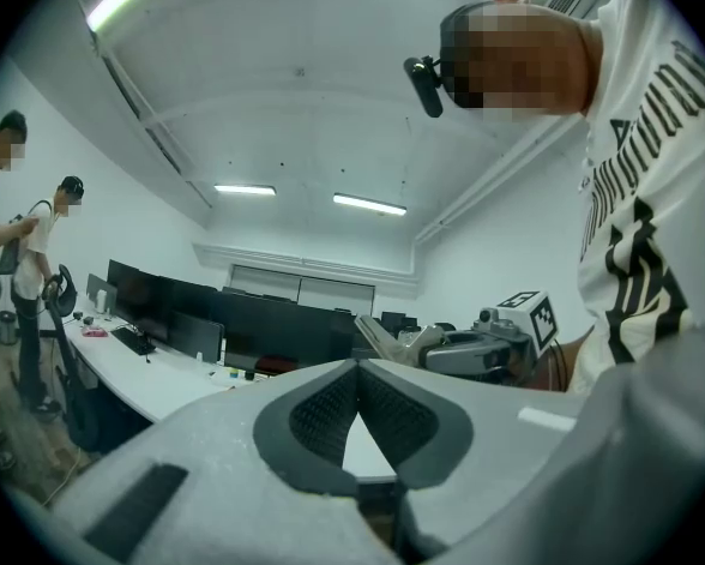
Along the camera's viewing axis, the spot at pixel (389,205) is 263.6 cm out.
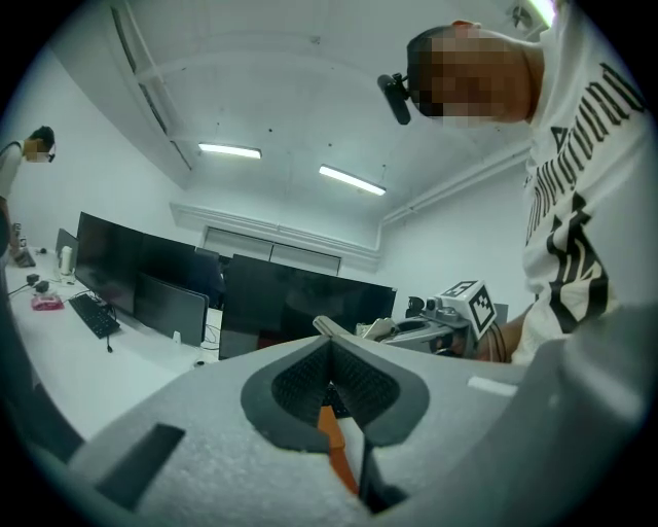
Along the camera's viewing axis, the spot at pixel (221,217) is 289.4 cm out.
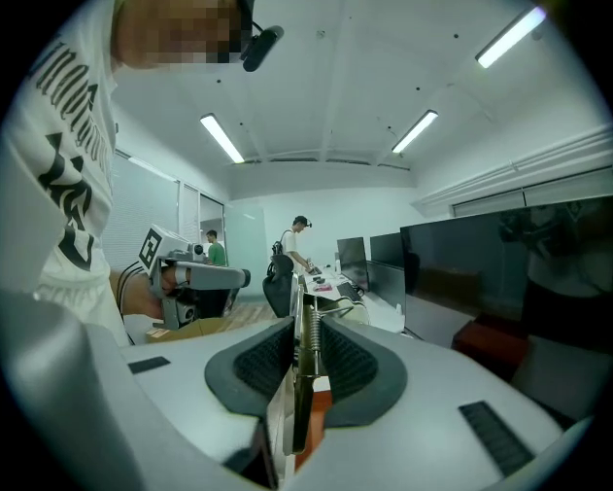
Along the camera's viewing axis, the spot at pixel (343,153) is 335.0 cm out.
